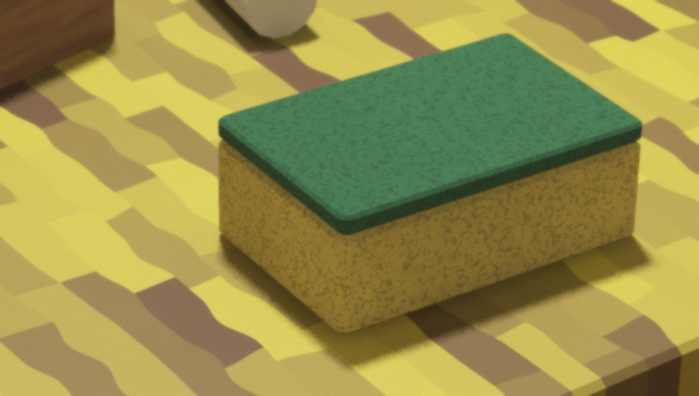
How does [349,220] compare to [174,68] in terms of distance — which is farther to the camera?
[174,68]

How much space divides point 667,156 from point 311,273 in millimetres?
137

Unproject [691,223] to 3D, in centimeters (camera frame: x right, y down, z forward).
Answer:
(9.6, 0.7, 81.6)

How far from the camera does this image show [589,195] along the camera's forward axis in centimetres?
79.0

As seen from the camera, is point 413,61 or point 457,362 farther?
point 413,61

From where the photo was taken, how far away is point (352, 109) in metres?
0.79

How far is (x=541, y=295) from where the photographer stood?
0.78 m

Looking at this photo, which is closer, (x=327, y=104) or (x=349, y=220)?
(x=349, y=220)

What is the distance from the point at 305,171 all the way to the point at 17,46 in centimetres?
14.8

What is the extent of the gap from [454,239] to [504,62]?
0.07 meters

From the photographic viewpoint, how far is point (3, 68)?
34.44 inches

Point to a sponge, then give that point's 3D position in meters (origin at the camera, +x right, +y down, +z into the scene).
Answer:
[426, 180], at (0.020, -0.005, 0.761)

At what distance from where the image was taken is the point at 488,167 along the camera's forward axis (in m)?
0.77

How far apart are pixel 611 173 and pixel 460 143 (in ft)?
0.14

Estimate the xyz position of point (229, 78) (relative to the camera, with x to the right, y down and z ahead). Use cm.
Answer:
(-3.6, -3.6, 88.6)

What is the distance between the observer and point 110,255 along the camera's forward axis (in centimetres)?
79.6

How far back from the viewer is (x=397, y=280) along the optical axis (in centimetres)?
76.3

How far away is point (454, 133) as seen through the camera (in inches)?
30.81
